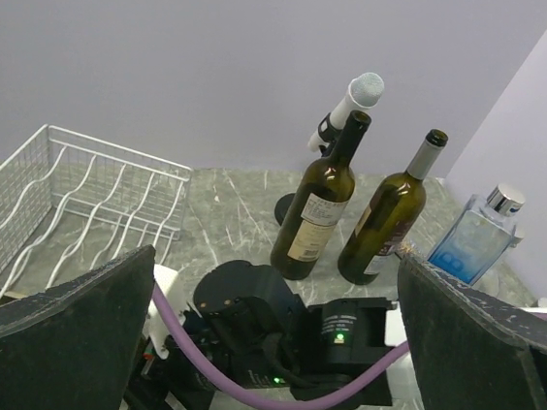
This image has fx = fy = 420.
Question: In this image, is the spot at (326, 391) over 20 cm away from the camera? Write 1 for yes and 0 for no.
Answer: 1

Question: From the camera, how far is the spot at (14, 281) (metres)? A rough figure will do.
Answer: 0.55 m

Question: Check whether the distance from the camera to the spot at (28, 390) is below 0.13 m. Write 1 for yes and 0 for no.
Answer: 1

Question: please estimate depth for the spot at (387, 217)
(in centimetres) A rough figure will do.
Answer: 62 cm

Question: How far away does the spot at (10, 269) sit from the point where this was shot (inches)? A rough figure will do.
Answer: 22 in

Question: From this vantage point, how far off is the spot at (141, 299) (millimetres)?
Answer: 133 mm

